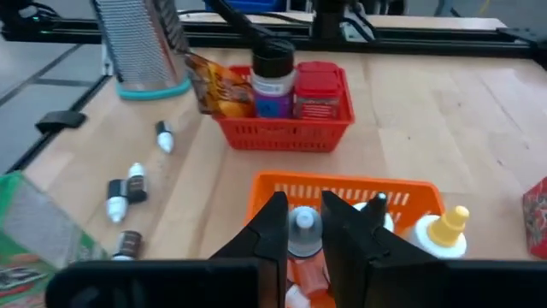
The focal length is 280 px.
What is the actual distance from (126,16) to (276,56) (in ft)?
0.724

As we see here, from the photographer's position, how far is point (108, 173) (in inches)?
12.52

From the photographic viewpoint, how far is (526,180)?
0.998 ft

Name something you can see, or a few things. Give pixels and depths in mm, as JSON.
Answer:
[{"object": "brown packet", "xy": [214, 85], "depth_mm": 296}, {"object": "red carton", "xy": [318, 90], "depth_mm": 282}, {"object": "small white-capped bottle", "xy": [302, 230], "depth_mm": 98}, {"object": "dark can", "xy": [273, 81], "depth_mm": 284}]

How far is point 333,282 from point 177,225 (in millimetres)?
223

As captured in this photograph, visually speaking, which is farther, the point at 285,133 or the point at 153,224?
the point at 285,133

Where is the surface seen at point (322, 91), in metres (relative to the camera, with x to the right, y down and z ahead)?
(0.048, -0.066, 0.282)

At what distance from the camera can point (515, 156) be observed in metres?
0.328

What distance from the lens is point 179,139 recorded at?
0.356 meters

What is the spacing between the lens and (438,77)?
17.76 inches

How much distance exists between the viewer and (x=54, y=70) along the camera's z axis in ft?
7.017

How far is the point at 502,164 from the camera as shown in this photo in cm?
32.0

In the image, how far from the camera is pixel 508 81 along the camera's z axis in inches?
17.33

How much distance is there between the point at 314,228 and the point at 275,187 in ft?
0.489

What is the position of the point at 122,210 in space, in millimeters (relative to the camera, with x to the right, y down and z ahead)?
(-151, 54, 271)

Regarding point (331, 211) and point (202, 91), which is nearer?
point (331, 211)

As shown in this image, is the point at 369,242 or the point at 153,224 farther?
the point at 153,224

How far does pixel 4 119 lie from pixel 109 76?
1909 mm
